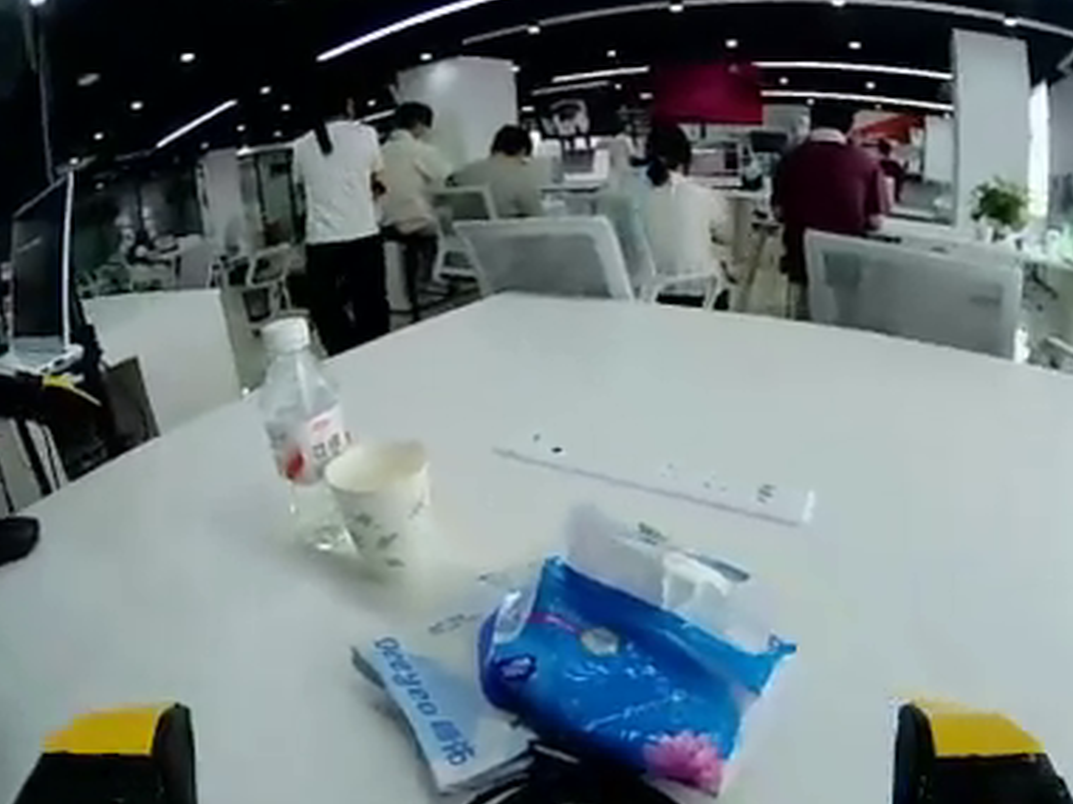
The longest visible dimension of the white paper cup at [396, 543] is 4 inches.
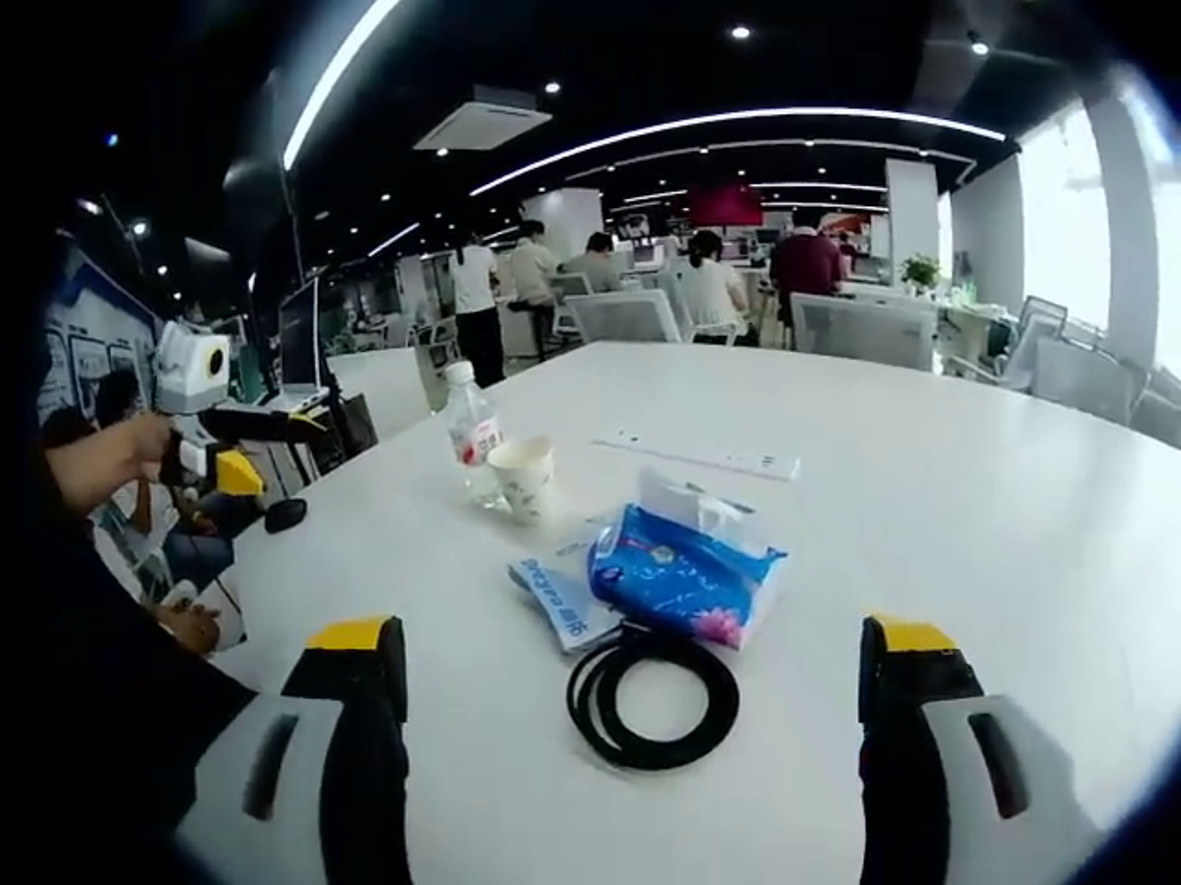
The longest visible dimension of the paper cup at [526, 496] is 4 inches.
